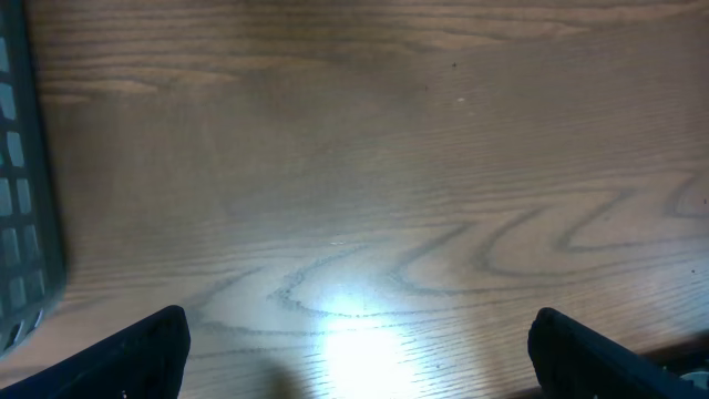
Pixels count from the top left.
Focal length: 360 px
**Question:** How much distance separates the camera from the point at (396, 47) in centimetres? Roughly is fine.
**Answer:** 36 centimeters

**Question:** How far is the point at (188, 54) to the point at (81, 319) in centimetres? Roughly is fine.
**Answer:** 27 centimeters

**Question:** Tell me the distance between the point at (415, 169) and the point at (526, 87). Give it in centimetres. Roughly is fine.
**Answer:** 15 centimeters

**Question:** How far away does the point at (234, 147) sit from the point where this was shot in centimetres? Roughly is fine.
**Answer:** 34 centimeters

**Question:** I want to know how far the point at (81, 319) is from the camera. Give it in centimetres. Roughly is fine.
**Answer:** 33 centimeters

**Question:** What distance is the point at (526, 87) from the camera at in centimetres? Roughly is fine.
**Answer:** 38 centimeters

**Question:** If I drew a straight line from the point at (234, 147) to the point at (396, 47), how long would it be in centimetres? Roughly is fine.
**Answer:** 19 centimeters

**Question:** depth from camera for the point at (389, 308)
Give it in centimetres. Roughly is fine.
**Answer:** 37 centimeters

